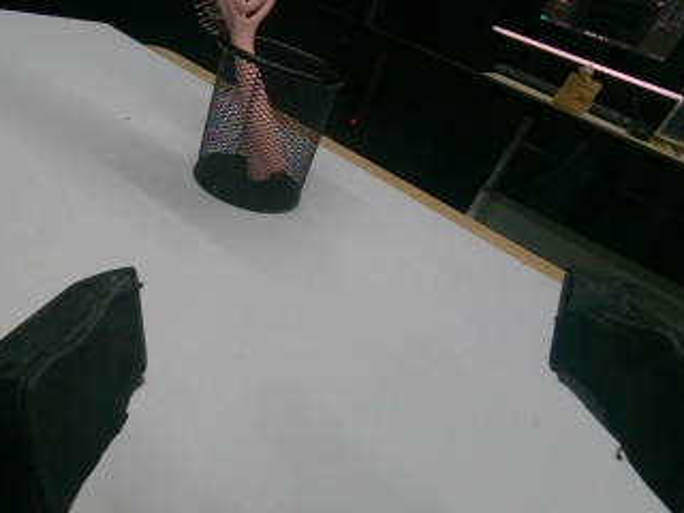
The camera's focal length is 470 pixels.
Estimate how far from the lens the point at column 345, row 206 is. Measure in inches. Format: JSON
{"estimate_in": 15.4}

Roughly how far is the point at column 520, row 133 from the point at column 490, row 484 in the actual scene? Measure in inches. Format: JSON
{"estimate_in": 61.1}

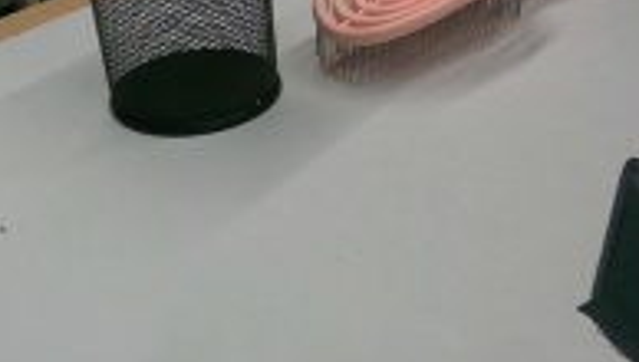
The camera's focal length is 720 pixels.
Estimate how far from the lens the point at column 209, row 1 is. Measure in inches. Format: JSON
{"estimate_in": 11.4}

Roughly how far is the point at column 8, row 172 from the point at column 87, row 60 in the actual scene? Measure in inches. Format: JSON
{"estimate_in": 4.8}

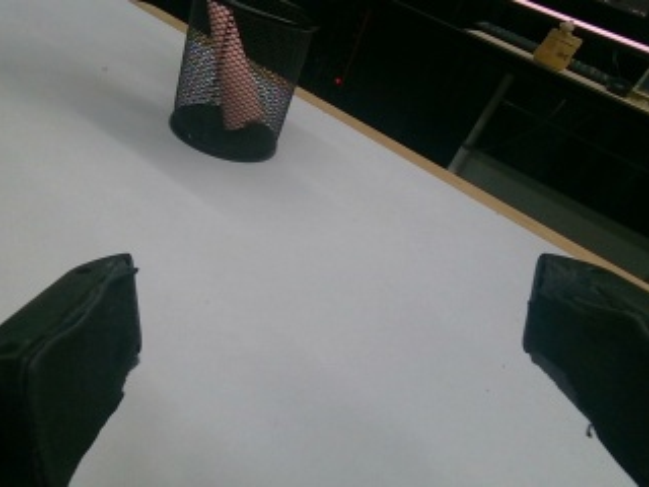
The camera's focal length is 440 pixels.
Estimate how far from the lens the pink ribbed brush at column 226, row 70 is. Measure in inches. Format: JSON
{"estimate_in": 10.8}

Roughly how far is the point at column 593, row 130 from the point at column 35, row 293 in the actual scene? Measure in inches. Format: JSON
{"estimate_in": 67.7}

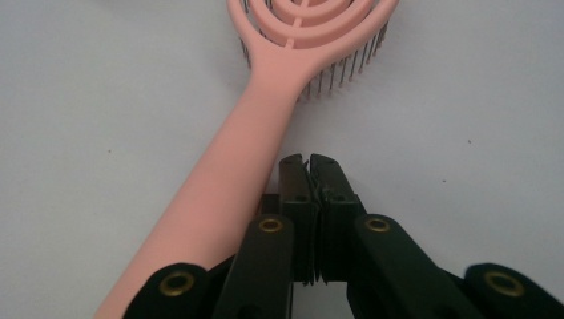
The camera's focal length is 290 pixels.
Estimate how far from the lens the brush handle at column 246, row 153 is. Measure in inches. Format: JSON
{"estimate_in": 3.4}

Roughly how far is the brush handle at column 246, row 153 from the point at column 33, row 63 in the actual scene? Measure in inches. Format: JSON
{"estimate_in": 5.0}

